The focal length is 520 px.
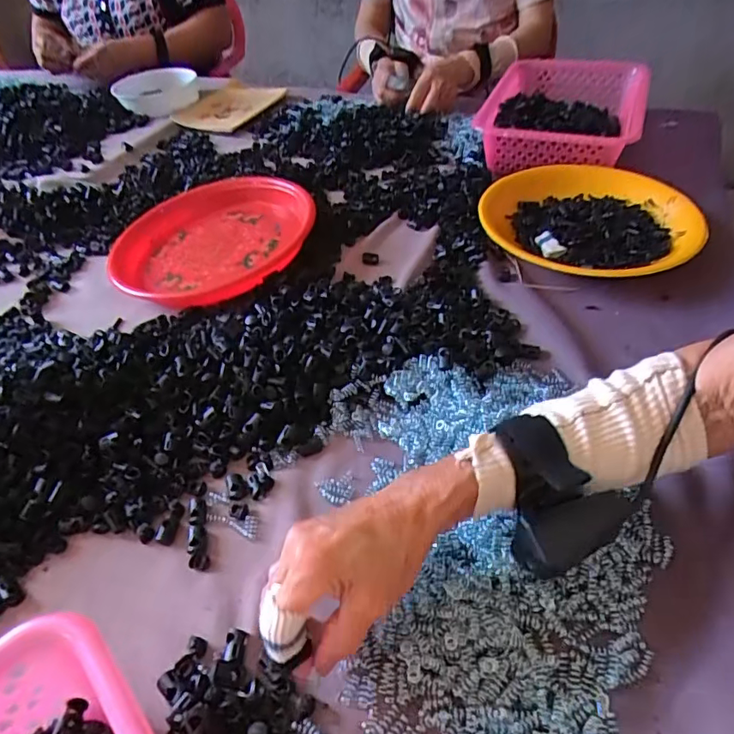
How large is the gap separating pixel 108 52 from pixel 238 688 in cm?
123.8

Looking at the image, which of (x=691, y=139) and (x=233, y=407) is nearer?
(x=233, y=407)

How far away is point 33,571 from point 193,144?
75.2 centimetres

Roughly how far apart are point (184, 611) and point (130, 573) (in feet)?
0.187

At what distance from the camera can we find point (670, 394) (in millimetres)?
325

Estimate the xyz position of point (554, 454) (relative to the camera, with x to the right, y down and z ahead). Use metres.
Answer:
(0.111, 0.052, 0.307)

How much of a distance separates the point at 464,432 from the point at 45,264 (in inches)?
23.78

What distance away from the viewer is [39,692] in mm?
298

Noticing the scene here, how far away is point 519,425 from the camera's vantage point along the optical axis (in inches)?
12.89

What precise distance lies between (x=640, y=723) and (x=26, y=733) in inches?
13.81

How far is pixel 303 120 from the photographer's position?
0.932 meters

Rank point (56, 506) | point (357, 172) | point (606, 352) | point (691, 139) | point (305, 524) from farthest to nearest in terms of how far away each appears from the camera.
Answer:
point (691, 139)
point (357, 172)
point (606, 352)
point (56, 506)
point (305, 524)

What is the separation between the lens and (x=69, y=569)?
38.5 centimetres

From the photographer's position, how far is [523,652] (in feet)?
1.029

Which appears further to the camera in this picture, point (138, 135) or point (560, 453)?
point (138, 135)

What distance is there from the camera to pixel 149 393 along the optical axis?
1.528 feet

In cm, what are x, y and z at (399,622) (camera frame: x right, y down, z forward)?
(2.1, 16.3, 33.0)

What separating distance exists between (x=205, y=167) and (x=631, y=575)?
784mm

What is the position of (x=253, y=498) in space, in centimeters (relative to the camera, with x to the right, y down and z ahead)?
(-9.1, 10.5, 41.3)

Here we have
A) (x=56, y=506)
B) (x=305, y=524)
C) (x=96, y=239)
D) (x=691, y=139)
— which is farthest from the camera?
(x=691, y=139)

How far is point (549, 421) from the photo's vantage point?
32.6 centimetres

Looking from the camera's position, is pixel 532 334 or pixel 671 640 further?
pixel 532 334

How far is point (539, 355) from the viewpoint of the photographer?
0.501m
